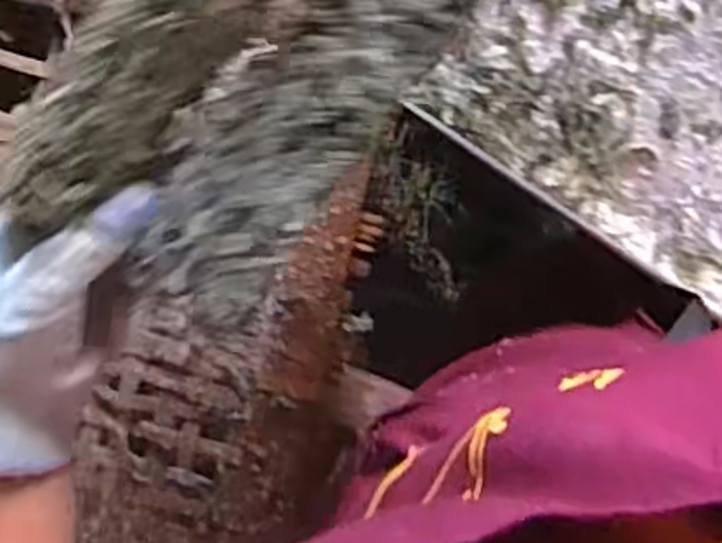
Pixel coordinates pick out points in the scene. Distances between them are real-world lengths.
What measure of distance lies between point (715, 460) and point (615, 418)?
0.036m

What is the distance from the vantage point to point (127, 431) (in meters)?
0.527

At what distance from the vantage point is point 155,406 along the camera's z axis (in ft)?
1.720

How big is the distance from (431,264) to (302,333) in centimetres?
90.6

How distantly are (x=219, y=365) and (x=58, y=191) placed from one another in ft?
0.534

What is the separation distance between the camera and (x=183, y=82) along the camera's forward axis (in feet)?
1.305

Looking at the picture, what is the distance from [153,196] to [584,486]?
0.203 meters

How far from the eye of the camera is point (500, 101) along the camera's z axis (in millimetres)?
524

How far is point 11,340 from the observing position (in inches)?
15.77

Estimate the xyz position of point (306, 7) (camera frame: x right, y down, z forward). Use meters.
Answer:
(-0.022, -0.108, 0.397)

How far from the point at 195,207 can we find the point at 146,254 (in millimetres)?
28

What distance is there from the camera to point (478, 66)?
0.523 meters

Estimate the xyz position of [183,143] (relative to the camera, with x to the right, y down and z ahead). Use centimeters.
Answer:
(-7.6, -5.5, 42.1)

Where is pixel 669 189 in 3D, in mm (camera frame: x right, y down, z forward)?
(162, -44, 528)

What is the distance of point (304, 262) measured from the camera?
49.6 cm

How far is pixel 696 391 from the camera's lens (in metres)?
0.309

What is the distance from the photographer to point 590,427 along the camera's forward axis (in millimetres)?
313

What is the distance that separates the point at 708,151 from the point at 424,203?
0.855 metres
